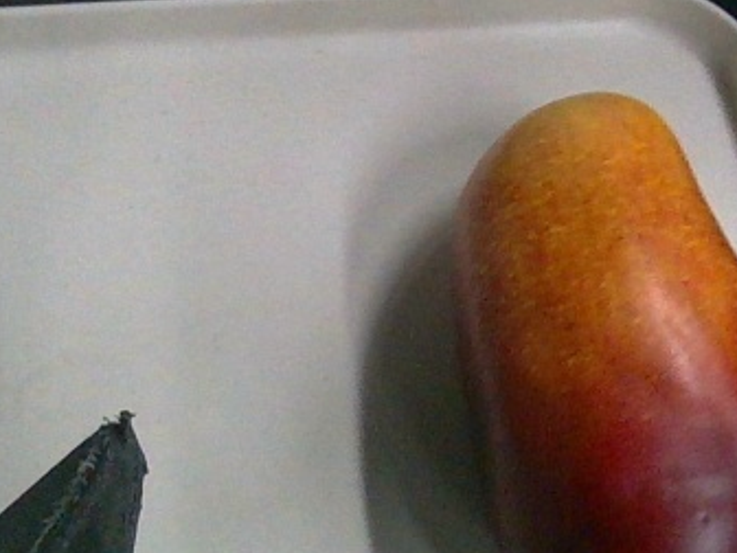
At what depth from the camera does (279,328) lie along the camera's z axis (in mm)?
205

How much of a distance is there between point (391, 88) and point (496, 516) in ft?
0.404

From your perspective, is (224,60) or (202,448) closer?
(202,448)

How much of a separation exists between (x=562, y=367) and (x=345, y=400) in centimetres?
6.6

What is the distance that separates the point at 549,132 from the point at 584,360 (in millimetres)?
51

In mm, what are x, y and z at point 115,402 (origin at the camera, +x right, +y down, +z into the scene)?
(-55, 28, 197)

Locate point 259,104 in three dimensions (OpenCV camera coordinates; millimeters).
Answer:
(-28, -45, 231)

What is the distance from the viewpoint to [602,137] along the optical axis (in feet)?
0.555

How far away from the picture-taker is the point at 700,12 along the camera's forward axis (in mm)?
238

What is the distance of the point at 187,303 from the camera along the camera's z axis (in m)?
0.208

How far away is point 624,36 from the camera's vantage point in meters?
0.242

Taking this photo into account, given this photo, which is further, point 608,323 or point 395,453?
point 395,453

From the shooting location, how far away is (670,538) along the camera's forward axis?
13.3cm

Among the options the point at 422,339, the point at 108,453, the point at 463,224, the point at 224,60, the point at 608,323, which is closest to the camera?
the point at 108,453

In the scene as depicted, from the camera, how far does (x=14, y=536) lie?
0.081m

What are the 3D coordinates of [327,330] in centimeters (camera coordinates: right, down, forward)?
(-0.9, 1.2, 20.5)

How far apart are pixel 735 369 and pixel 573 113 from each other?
6.2 cm

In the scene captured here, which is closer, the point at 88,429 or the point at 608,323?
the point at 608,323

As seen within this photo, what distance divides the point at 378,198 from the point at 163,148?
5.6cm

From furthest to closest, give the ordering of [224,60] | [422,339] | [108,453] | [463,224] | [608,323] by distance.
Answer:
[224,60]
[422,339]
[463,224]
[608,323]
[108,453]

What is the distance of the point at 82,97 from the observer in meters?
0.232

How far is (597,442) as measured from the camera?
0.139m

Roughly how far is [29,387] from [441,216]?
102 mm
